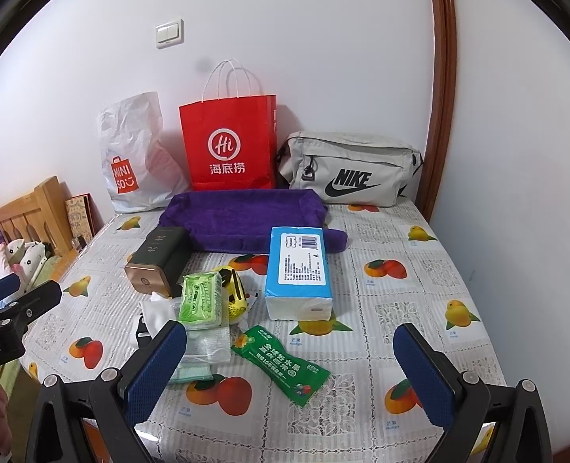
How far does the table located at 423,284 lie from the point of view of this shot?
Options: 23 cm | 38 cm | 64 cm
38 cm
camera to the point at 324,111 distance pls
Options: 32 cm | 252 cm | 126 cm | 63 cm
63 cm
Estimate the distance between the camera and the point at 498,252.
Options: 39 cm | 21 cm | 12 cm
39 cm
